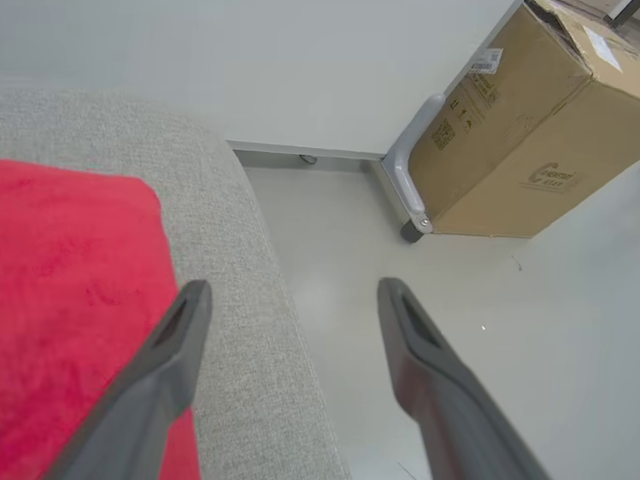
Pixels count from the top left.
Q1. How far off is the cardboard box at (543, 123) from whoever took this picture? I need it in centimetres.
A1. 71.3 cm or so.

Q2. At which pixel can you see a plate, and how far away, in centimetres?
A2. This image doesn't seem to have a plate in it.

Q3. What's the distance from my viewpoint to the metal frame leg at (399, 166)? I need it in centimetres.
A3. Estimated at 87.3 cm.

